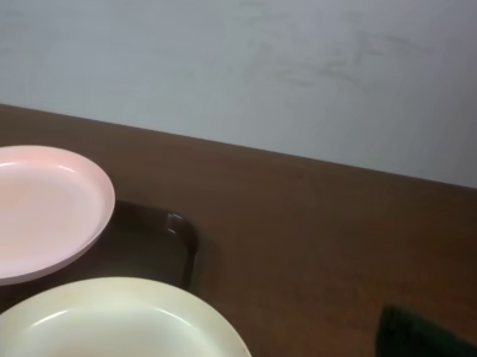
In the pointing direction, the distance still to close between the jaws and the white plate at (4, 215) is 26.1 cm.
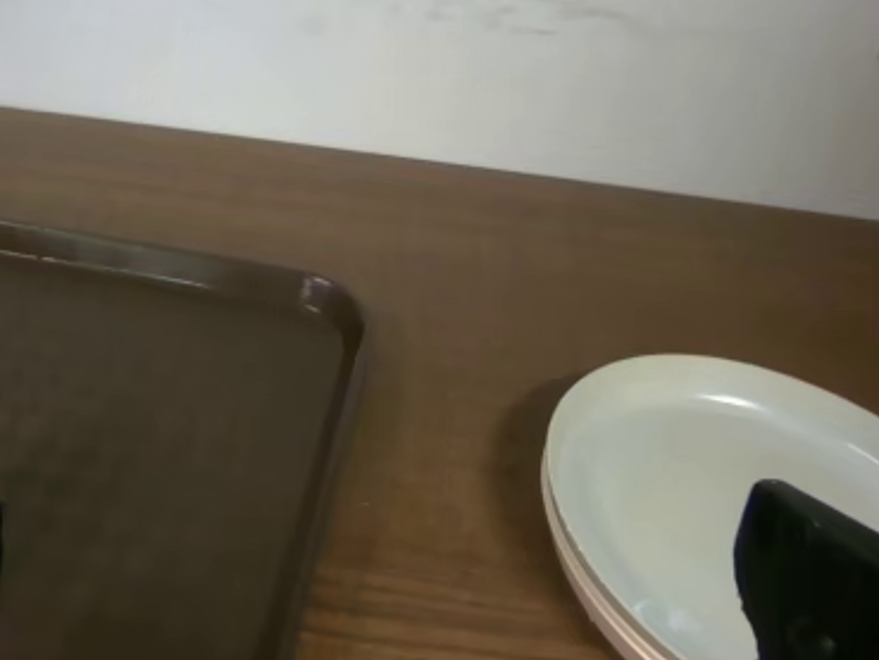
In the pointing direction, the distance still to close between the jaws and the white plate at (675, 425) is 22.0 cm.
